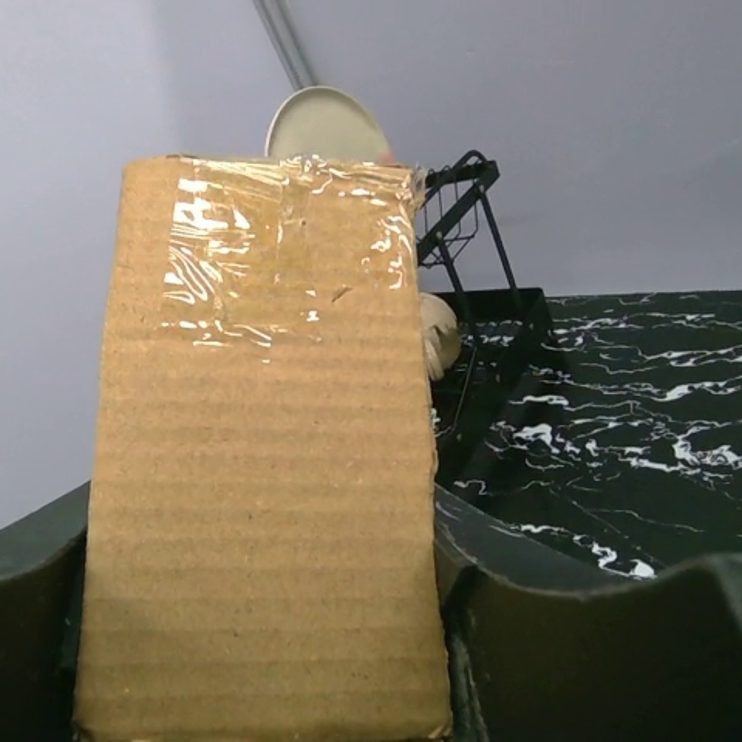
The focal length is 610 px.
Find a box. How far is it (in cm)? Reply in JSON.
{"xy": [260, 599], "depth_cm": 8.1}
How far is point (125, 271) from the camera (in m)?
0.10
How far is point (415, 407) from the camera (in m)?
0.09
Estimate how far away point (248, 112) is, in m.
0.83
